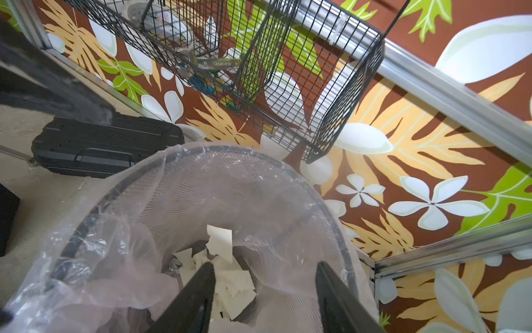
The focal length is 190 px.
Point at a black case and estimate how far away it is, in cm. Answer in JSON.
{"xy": [76, 148], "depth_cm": 35.8}
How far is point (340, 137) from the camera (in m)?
0.363
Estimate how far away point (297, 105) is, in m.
0.362
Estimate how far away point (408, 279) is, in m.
0.469
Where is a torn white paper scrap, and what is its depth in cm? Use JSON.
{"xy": [220, 241], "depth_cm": 31.9}
